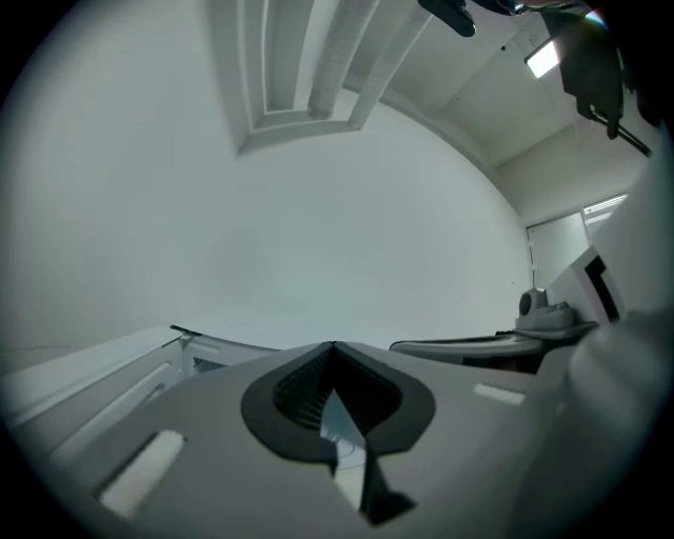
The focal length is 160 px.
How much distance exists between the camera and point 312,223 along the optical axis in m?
0.557

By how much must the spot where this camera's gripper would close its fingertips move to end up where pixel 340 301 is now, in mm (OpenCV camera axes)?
(6, 63, 425)

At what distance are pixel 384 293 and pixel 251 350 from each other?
51.3cm

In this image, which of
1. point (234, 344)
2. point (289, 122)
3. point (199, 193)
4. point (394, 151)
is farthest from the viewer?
point (394, 151)

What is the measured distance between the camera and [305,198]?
0.566 m

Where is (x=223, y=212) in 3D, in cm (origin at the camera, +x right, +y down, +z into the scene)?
(-39.8, -19.7, 47.6)

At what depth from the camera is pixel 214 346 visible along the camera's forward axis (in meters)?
0.136

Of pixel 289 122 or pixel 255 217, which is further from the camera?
pixel 289 122

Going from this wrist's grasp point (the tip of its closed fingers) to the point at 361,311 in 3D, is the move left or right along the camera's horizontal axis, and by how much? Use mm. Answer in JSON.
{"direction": "right", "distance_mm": 81}

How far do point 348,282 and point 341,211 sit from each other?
27.7 cm

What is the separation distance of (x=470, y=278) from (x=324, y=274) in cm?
82.3

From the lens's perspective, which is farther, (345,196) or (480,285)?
(480,285)

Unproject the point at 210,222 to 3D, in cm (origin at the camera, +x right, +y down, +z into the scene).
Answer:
(-44.0, -15.7, 45.6)

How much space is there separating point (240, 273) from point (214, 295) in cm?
11.2

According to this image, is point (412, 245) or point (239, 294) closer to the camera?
point (239, 294)

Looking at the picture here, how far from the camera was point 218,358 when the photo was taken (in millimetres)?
136

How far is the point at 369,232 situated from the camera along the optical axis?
2.003ft

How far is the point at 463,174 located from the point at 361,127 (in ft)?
3.001

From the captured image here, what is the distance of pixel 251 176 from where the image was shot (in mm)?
523

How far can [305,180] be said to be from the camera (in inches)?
22.78

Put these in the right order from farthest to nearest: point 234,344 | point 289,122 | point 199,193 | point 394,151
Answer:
point 394,151, point 289,122, point 199,193, point 234,344

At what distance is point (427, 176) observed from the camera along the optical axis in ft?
2.589

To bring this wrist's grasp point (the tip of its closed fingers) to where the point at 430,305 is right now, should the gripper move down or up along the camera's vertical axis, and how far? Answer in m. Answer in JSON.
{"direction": "down", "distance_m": 0.115}

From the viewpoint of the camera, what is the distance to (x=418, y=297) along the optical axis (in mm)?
619

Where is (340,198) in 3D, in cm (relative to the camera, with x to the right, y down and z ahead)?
(1.6, -27.8, 60.4)

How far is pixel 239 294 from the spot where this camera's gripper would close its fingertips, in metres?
0.467

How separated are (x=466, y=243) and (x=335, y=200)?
2.624ft
